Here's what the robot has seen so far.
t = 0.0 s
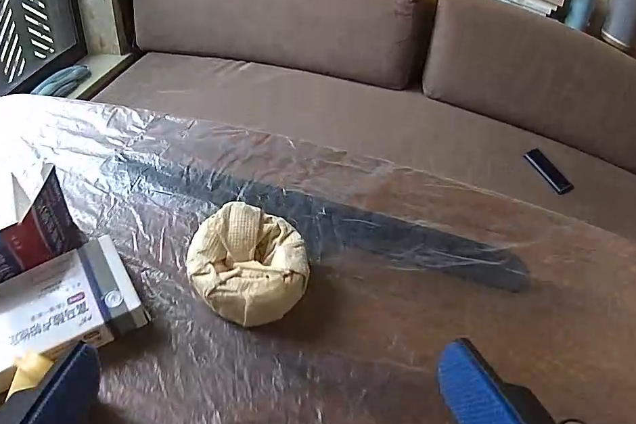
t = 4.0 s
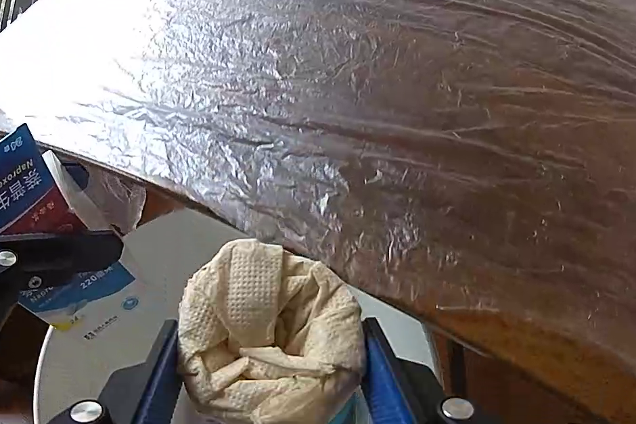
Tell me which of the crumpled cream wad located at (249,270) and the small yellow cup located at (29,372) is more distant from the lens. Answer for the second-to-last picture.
The crumpled cream wad.
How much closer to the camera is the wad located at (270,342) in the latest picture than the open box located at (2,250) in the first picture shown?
6.4 centimetres.
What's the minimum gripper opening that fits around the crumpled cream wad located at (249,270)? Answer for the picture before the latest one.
5.4 centimetres.
